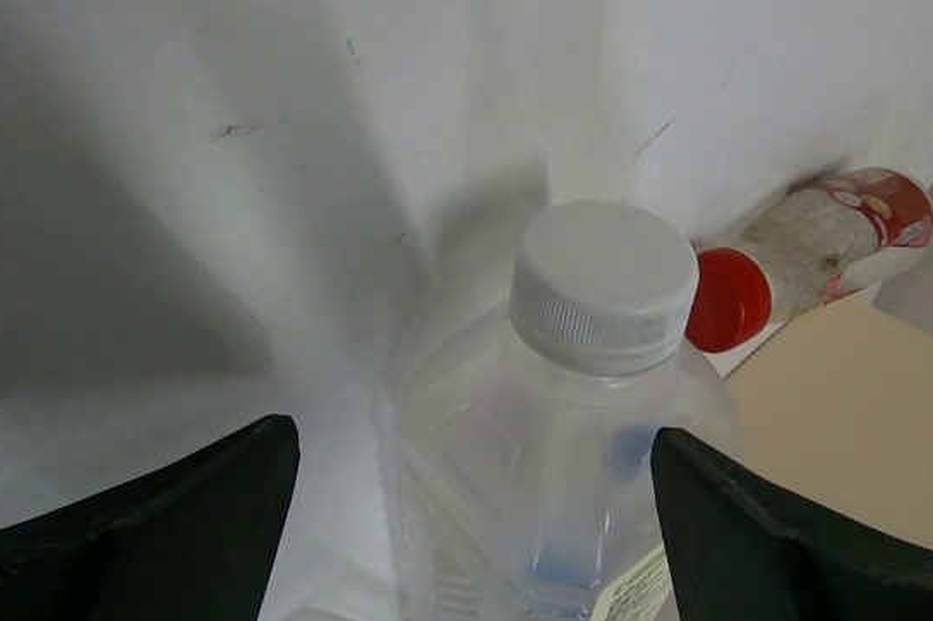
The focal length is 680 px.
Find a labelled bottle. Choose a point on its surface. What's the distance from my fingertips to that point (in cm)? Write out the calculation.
Where the fingertips would meet: at (469, 438), depth ≈ 14.9 cm
Labelled bottle: at (846, 232), depth ≈ 28.0 cm
Forward = object depth − fingertip depth = 28.0 − 14.9 = 13.1 cm
Right of the fingertips ≈ 15.2 cm
Down from the fingertips ≈ -7.1 cm
Total distance = √(forward² + right² + down²) = √(13.1² + 15.2² + (-7.1)²) = 21.3 cm
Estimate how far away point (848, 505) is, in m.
0.381
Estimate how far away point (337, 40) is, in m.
0.118
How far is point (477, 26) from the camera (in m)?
0.137
